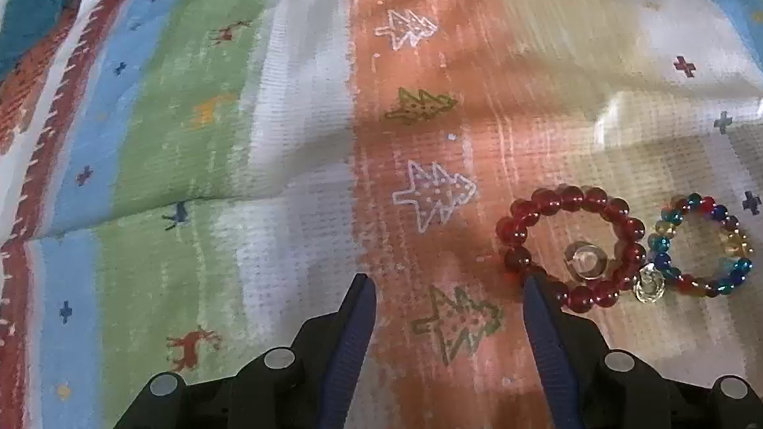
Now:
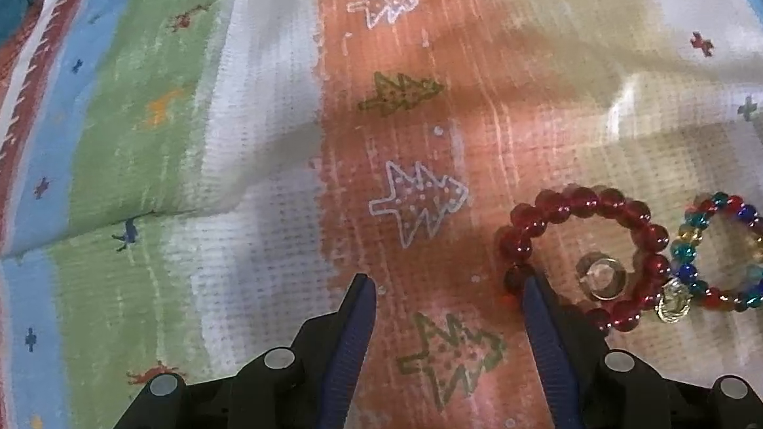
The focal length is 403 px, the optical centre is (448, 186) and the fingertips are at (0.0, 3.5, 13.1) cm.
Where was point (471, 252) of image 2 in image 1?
[477, 237]
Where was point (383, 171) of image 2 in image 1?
[405, 169]
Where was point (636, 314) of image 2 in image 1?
[615, 293]
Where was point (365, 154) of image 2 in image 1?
[391, 154]
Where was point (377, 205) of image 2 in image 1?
[400, 195]
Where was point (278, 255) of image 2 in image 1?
[314, 235]
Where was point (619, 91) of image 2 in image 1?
[605, 107]
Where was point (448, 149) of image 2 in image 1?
[460, 152]
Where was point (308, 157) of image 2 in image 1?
[344, 155]
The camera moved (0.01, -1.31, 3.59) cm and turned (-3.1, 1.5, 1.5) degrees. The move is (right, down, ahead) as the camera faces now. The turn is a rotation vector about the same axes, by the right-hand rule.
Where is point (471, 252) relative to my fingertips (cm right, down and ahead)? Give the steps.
Match in image 1: (477, 237)
Lens distortion: small
With the camera's turn undone = (477, 237) rotated by (3.1, -1.5, -1.5) degrees = (467, 214)
Disparity in y = 214 - 252 = -38 px
Pixels from centre = 214 - 186 = 28 px
Depth = (focal length * move down - pixels from centre * move ahead) / disparity = (403 * (-1.31) - 28 * 3.59) / (-38) = (-527.93 - 100.52) / (-38) = -628.45 / (-38) = 16.5 cm
Right of the camera = (x - centre x) * depth / focal length = (471 - 448) * 16.5 / 403 = 0.9 cm
Down from the camera = (y - centre y) * depth / focal length = (252 - 186) * 16.5 / 403 = 2.7 cm
Offset = (right, down, depth) - fingertips = (0.9, 2.7, 16.5) - (0.0, 3.5, 13.1) = (0.9, -0.8, 3.4) cm
Would the fingertips close on that exact spot? no
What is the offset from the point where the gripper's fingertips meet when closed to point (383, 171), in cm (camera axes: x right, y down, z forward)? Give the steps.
Match in image 1: (405, 169)
Lens distortion: small
With the camera's turn undone = (405, 169) rotated by (3.1, -1.5, -1.5) degrees = (393, 148)
Disparity in y = 148 - 171 = -23 px
Pixels from centre = 148 - 186 = -38 px
Depth = (focal length * move down - pixels from centre * move ahead) / disparity = (403 * (-1.31) - (-38) * 3.59) / (-23) = (-527.93 - (-136.42)) / (-23) = -391.51 / (-23) = 17.0 cm
Right of the camera = (x - centre x) * depth / focal length = (383 - 448) * 17.0 / 403 = -2.7 cm
Down from the camera = (y - centre y) * depth / focal length = (171 - 186) * 17.0 / 403 = -0.6 cm
Offset = (right, down, depth) - fingertips = (-2.7, -0.6, 17.0) - (0.0, 3.5, 13.1) = (-2.7, -4.1, 3.9) cm
Would the fingertips close on that exact spot? no
